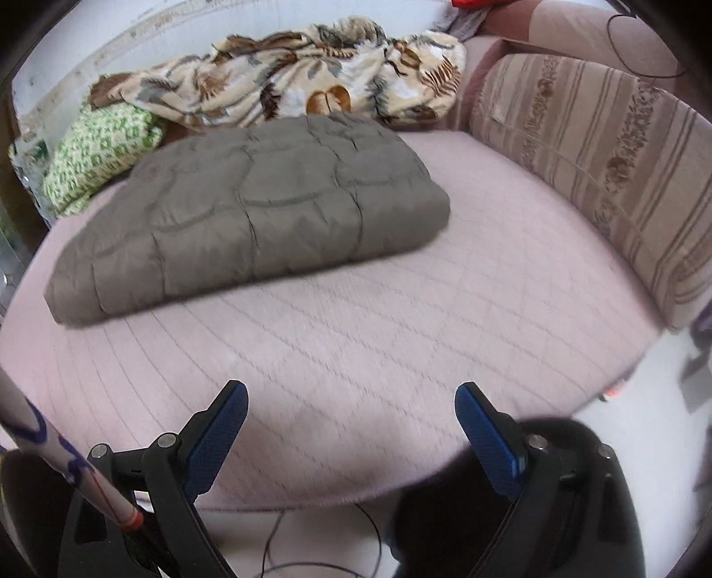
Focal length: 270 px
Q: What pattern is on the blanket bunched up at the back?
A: A leaf print
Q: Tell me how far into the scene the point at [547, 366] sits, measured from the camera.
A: 20.5 centimetres
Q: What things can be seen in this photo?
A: A folded grey-brown quilt, a leaf-print blanket, a green and white pillow, a striped cushion and a pink bed surface are in view, along with two gripper fingers.
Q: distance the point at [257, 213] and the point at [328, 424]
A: 18.8 centimetres
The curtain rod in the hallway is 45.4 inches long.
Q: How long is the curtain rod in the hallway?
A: 45.4 inches
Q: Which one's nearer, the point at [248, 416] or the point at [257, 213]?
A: the point at [248, 416]
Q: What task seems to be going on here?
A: The gripper seems to be folding or tidying bedding on a bed.
